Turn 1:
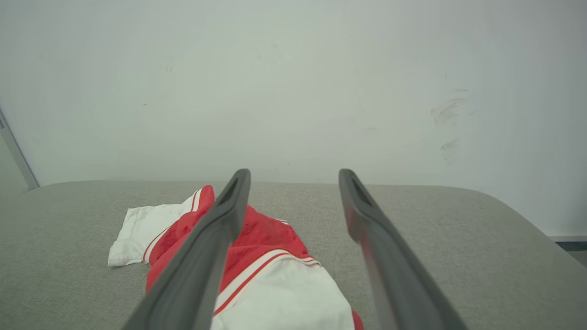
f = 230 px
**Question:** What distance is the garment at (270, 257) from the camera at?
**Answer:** around 9.0 inches

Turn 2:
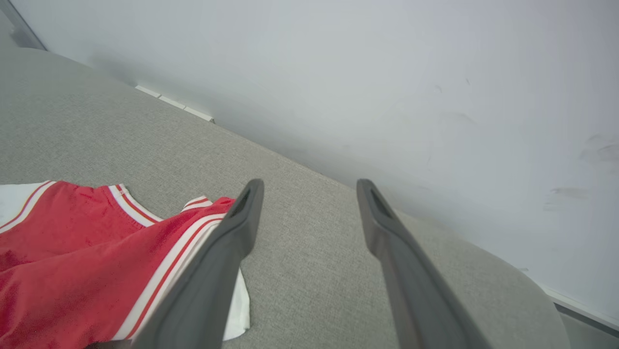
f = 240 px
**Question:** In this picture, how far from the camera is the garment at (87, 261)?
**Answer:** around 7.4 inches

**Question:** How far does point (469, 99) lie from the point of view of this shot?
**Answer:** around 12.5 inches

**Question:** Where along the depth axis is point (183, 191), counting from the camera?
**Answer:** around 11.4 inches

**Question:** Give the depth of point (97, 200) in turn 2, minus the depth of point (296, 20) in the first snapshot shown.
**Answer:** -10.5 inches

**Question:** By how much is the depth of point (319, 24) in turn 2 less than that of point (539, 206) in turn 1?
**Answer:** 11.6 inches

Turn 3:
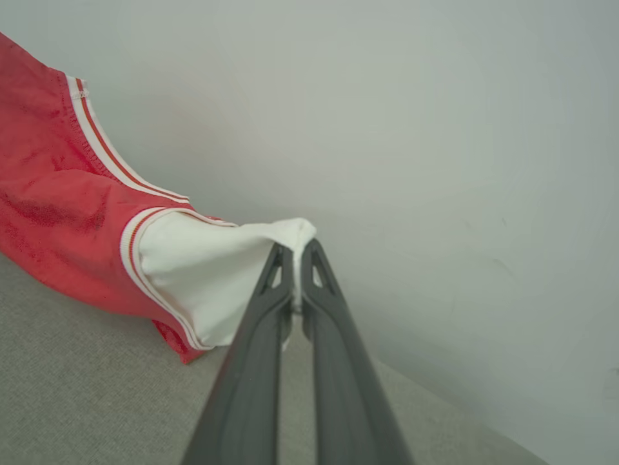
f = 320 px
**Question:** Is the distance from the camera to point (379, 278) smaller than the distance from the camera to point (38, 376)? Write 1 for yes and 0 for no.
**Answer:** 0

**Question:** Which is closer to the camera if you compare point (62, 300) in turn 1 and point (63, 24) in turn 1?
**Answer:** point (62, 300) in turn 1

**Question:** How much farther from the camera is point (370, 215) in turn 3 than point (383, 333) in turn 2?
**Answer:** 7.0 inches

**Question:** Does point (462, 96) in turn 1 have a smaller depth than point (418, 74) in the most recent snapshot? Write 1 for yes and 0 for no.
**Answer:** 0

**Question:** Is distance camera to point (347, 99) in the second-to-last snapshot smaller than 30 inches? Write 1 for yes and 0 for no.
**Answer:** 1

